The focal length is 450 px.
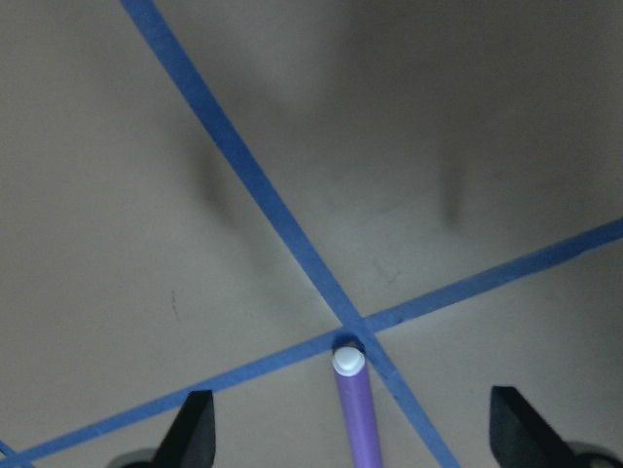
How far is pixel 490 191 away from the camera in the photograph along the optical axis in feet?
0.57

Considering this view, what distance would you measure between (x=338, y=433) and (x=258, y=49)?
0.20 meters

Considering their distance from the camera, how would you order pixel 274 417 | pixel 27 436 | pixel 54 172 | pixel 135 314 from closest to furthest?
pixel 54 172
pixel 135 314
pixel 274 417
pixel 27 436

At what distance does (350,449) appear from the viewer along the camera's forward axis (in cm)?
25.2

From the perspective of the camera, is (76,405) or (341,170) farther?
(76,405)

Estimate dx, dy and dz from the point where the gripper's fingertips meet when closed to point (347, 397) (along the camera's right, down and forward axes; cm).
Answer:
(0.3, 2.1, 5.8)

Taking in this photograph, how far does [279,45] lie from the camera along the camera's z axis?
155 millimetres

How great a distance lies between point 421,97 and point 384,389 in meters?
0.14

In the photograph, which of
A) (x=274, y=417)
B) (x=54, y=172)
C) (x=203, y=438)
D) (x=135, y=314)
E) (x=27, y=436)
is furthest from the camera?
(x=27, y=436)

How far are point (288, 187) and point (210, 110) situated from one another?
4.1 cm

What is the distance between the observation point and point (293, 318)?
212 millimetres

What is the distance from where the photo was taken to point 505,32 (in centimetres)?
14.8

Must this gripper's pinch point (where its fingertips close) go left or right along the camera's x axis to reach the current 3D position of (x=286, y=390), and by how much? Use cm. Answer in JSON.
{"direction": "left", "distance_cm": 2.7}

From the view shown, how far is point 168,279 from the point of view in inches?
8.16

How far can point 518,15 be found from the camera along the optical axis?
145mm

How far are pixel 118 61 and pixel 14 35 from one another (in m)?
0.04

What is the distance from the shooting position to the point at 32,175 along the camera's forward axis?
0.614 feet

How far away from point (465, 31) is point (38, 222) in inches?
7.41

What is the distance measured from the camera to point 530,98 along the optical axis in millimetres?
157

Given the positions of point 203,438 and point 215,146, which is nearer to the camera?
point 203,438

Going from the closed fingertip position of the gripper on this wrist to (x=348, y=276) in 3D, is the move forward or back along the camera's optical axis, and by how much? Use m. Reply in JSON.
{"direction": "forward", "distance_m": 0.038}

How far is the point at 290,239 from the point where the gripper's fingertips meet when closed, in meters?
0.07

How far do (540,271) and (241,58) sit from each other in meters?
0.15

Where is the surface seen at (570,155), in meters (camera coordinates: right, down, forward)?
(0.094, -0.029, 0.165)

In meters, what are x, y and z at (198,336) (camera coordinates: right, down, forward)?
(-0.057, 0.050, 0.222)

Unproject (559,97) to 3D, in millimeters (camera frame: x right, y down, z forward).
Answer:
(85, -48, 156)

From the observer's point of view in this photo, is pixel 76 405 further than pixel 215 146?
Yes
